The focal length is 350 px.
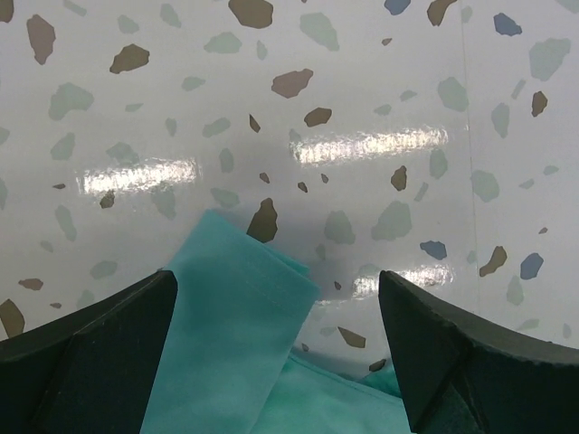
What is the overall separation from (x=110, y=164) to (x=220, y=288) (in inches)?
3.19

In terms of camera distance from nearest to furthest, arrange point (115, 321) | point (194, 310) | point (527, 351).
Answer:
1. point (527, 351)
2. point (115, 321)
3. point (194, 310)

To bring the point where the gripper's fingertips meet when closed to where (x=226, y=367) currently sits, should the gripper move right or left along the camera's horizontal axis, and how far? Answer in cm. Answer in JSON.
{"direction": "left", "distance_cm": 2.3}

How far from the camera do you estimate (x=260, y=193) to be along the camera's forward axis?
0.579 ft

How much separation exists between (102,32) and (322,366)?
0.653 ft

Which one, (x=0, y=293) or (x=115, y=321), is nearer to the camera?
(x=115, y=321)

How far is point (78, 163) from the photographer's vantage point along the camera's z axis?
0.169 meters

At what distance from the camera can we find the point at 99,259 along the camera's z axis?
0.175m

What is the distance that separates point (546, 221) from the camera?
0.189 m

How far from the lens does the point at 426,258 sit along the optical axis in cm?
18.7

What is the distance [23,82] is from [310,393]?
20.6 cm

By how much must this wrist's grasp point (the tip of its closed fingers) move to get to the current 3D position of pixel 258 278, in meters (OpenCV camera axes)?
(-0.009, 0.002, 0.012)

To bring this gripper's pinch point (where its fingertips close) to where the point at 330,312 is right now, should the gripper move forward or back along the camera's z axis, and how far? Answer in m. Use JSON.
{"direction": "forward", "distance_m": 0.039}

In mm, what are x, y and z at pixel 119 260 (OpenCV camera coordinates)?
(-88, 21, 176)

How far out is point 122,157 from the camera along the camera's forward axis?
6.68 inches

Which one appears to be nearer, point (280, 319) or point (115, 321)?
point (115, 321)

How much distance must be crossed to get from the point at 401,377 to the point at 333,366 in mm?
79

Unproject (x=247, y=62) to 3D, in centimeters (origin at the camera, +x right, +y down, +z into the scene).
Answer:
(-2.3, -7.5, 16.8)

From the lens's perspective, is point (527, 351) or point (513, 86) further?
point (513, 86)

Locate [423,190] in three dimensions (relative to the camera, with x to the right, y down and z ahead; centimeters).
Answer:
(6.7, -1.5, 18.2)

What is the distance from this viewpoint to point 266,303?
0.529 ft

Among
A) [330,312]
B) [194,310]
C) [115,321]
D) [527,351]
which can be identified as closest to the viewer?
[527,351]

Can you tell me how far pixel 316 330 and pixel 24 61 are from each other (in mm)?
192

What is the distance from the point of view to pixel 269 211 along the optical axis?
0.584 feet

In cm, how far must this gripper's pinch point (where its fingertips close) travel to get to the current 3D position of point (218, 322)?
3.7

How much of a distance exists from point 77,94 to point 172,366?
5.29 inches

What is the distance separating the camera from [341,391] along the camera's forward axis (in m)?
0.183
